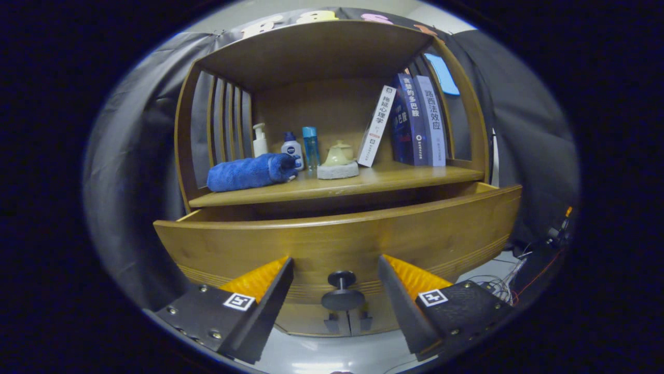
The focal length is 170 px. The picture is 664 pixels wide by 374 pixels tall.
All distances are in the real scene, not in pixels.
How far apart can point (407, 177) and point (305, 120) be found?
17.13 inches

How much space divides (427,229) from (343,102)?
0.536 meters

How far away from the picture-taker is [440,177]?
0.219 meters

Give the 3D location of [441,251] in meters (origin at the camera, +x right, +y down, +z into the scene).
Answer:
(0.116, 0.072, 0.149)

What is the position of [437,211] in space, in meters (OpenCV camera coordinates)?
(0.096, 0.019, 0.139)

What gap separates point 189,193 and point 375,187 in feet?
1.041

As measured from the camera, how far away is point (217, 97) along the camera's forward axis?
291 millimetres

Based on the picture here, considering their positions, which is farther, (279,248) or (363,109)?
(363,109)

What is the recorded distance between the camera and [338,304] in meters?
0.115

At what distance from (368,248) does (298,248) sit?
62 millimetres

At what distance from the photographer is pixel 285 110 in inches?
19.83

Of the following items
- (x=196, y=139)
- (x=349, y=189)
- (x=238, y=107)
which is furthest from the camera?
(x=196, y=139)

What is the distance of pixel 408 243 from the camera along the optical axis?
0.145m

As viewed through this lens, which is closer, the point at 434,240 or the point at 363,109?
the point at 434,240

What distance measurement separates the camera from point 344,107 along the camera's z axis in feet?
1.651

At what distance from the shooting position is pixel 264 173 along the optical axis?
27.3 cm

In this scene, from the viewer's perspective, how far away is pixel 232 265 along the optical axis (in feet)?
0.486

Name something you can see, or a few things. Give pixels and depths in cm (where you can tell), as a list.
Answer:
- rolled blue towel (249, 173): 26.7 cm
- drawer knob (342, 292)
- small teapot (338, 155): 28.7 cm
- countertop (393, 179): 23.3 cm
